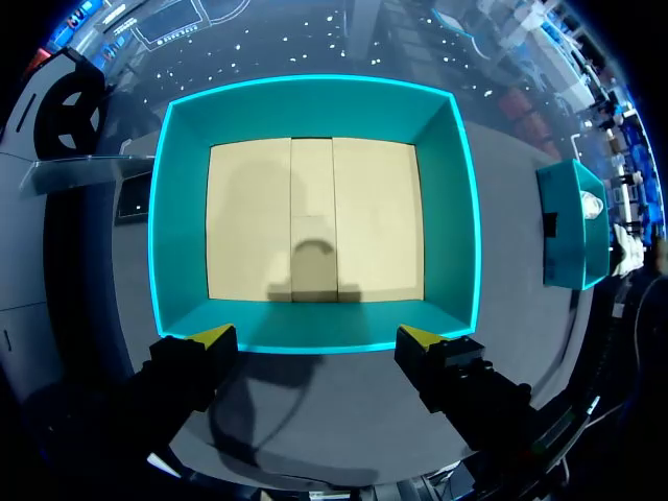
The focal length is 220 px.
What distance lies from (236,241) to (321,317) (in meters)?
0.176

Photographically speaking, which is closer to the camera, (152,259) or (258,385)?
(152,259)

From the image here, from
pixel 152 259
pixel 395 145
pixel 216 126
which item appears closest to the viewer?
pixel 152 259

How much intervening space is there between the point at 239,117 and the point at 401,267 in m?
0.333

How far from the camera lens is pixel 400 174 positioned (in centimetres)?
33.2

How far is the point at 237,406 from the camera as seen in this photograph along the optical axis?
0.336m

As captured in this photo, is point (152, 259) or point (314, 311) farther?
point (314, 311)

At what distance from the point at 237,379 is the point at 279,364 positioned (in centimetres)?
9.4

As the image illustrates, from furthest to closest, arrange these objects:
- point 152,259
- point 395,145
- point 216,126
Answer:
point 395,145 > point 216,126 > point 152,259

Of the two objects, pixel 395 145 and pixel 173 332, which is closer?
pixel 173 332

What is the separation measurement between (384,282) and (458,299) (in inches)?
4.87

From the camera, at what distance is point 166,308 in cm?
21.2

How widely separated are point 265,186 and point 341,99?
0.173 metres

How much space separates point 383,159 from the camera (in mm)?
331

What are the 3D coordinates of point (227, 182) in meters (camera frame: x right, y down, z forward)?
(-0.159, -0.109, 0.325)

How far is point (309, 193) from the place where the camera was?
329 millimetres

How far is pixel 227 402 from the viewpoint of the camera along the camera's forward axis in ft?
1.101

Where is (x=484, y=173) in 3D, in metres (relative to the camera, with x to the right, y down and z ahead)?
(0.326, -0.153, 0.344)

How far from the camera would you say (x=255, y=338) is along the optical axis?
0.685ft

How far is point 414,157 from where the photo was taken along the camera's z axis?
0.332m

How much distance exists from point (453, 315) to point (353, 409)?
26.9 cm

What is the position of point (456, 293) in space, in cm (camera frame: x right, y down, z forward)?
(16.7, 5.7, 24.0)

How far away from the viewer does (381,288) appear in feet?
1.093
